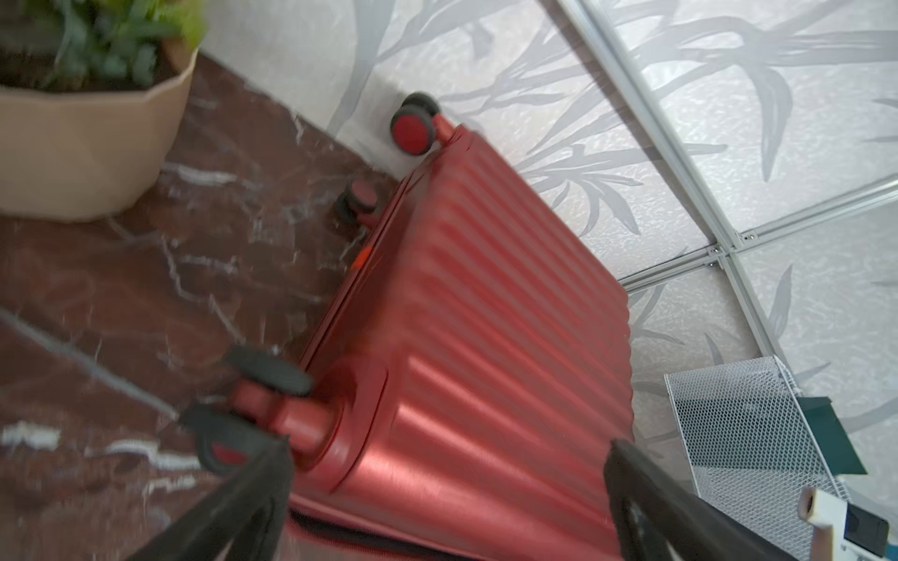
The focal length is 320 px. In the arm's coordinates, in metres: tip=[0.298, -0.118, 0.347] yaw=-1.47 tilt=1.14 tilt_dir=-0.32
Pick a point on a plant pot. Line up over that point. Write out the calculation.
Plant pot: pixel (85, 147)
Where the gripper would land: (303, 462)
Offset right in the picture ≈ -0.163 m
Offset up in the picture ≈ 0.184 m
Picture right, in the arm's axes = (cos(yaw), sin(yaw)) = (cos(-1.47), sin(-1.47)) = (0.101, -0.995)
Picture up, in the arm's axes = (-sin(yaw), cos(yaw)) = (0.995, 0.101)
Move = offset right * picture right + offset up * picture up = -0.163 * (0.101, -0.995) + 0.184 * (0.995, 0.101) = (0.167, 0.181) m
New position = tip + move = (0.298, -0.118) + (0.167, 0.181) = (0.465, 0.063) m
Distance to move = sqrt(0.167^2 + 0.181^2) = 0.246 m
Lined up before the move (within 0.02 m)? 0.246 >= 0.02, so no
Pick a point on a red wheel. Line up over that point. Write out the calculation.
Red wheel: pixel (413, 129)
Where the gripper would land: (303, 462)
Offset right in the picture ≈ 0.057 m
Offset up in the picture ≈ 0.315 m
Picture right, in the arm's axes = (cos(yaw), sin(yaw)) = (cos(-1.47), sin(-1.47)) = (0.101, -0.995)
Picture up, in the arm's axes = (-sin(yaw), cos(yaw)) = (0.995, 0.101)
Move = offset right * picture right + offset up * picture up = 0.057 * (0.101, -0.995) + 0.315 * (0.995, 0.101) = (0.319, -0.025) m
New position = tip + move = (0.298, -0.118) + (0.319, -0.025) = (0.617, -0.143) m
Distance to move = sqrt(0.319^2 + (-0.025)^2) = 0.320 m
Lined up before the move (within 0.02 m)? 0.320 >= 0.02, so no
